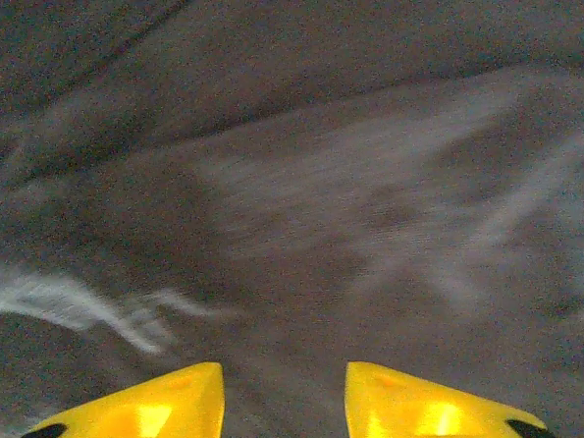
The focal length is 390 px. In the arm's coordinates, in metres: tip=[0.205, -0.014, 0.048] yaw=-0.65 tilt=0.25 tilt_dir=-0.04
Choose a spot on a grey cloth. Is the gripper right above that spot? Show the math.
Grey cloth: pixel (316, 196)
Where the gripper would land: (260, 309)
Gap right in the image ~ 0.018 m
Gap up in the image ~ 0.038 m
Image right, in the arm's axes = (cos(yaw), sin(yaw)) = (cos(-0.65), sin(-0.65)) = (0.796, -0.605)
Image up, in the arm's axes = (-sin(yaw), cos(yaw)) = (0.605, 0.796)
Move = gap right * image right + gap up * image up = 0.018 * (0.796, -0.605) + 0.038 * (0.605, 0.796) = (0.037, 0.019) m
New position = tip + move = (0.205, -0.014) + (0.037, 0.019) = (0.242, 0.005) m
Distance to move = sqrt(0.037**2 + 0.019**2) = 0.042 m
Lined up (within 0.02 m)? 0.042 >= 0.02, so no
